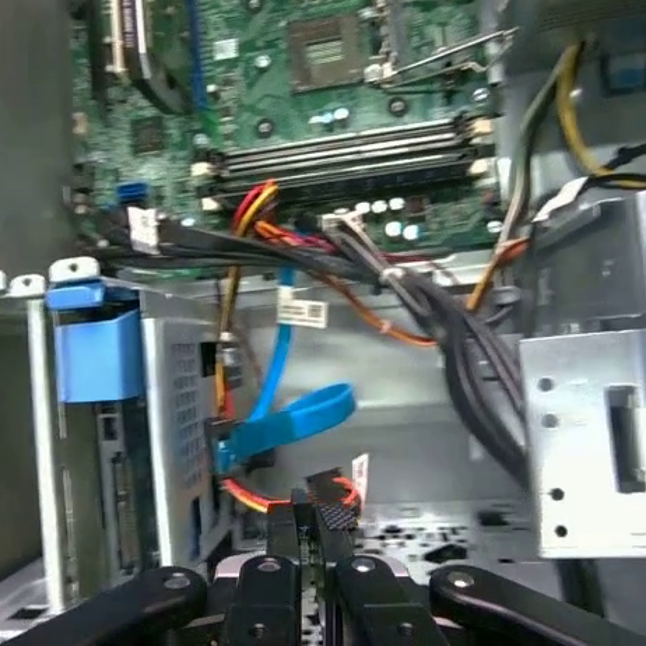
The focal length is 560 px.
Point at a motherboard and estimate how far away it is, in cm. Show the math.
Position in the image: (340, 90)
Edge pixels: (74, 113), (492, 113)
Apparent span = 492 − 74 = 418 px
Real span ≈ 24.4 cm
Distance = focal length × real span / apparent span = 560 × 24.4 / 418 = 32.7 cm
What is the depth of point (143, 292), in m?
0.192
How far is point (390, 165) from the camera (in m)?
0.295
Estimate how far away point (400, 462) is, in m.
0.314
